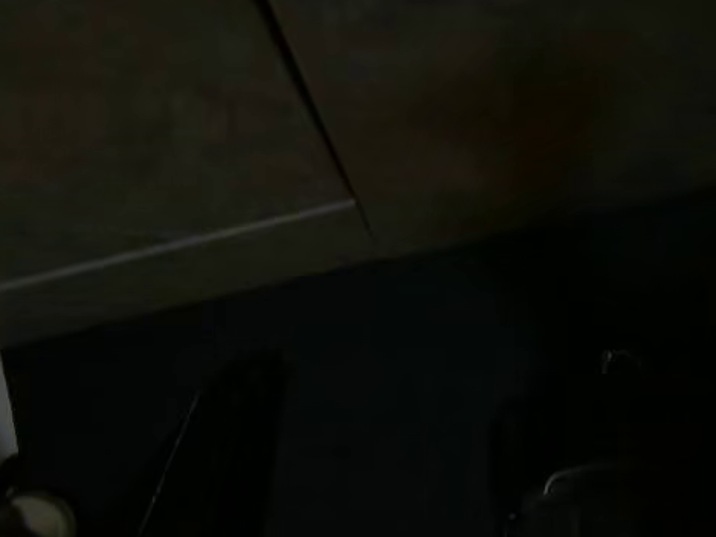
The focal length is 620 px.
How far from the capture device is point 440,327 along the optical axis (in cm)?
67.4

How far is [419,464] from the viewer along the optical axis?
65.9cm

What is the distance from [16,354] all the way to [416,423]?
0.455 metres

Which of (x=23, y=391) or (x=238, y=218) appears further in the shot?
(x=23, y=391)

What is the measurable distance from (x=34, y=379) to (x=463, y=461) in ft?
1.598

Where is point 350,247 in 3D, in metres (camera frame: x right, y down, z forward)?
(-0.007, -0.019, 0.584)

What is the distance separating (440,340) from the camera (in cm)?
67.2

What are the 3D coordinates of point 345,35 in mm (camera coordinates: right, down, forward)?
(-5, -104, 285)

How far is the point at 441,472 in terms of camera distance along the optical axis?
656 millimetres

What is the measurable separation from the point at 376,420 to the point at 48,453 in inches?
14.43

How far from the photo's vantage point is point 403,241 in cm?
60.6

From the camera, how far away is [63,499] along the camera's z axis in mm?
692

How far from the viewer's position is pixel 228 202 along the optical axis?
47.9cm

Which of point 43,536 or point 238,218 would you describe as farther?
point 43,536

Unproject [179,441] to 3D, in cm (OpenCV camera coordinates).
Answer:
(-2.2, 2.1, 7.6)

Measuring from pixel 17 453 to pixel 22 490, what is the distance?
4.1cm

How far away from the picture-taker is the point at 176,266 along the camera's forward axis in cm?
58.4

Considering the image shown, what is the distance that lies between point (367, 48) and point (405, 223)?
0.273 m

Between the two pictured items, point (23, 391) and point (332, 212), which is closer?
point (332, 212)

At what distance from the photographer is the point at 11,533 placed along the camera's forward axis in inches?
26.05

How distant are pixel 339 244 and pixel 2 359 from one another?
16.94 inches
